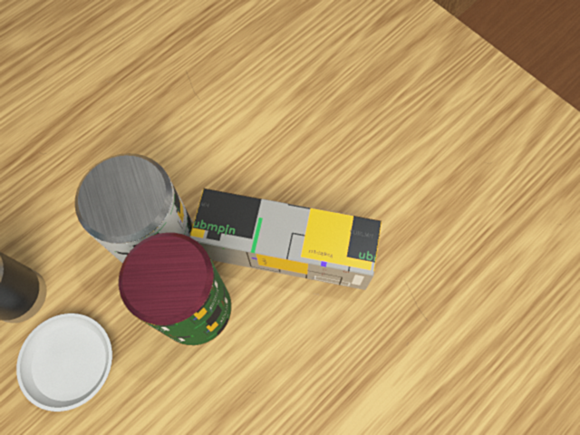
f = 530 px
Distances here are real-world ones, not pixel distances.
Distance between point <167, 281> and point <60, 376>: 17.4 cm
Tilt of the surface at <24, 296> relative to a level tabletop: 90°
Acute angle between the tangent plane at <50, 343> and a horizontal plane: 0°
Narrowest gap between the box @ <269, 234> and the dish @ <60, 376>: 10.3 cm
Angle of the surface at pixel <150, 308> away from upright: 90°
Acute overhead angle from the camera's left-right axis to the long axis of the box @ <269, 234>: 11°
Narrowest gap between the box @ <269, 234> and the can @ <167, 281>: 1.4 cm
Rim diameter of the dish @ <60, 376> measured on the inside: 7.5 cm
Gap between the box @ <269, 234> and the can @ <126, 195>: 0.7 cm
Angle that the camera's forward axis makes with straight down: 20°
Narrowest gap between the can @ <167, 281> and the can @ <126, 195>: 0.7 cm
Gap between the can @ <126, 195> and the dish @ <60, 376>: 5.3 cm
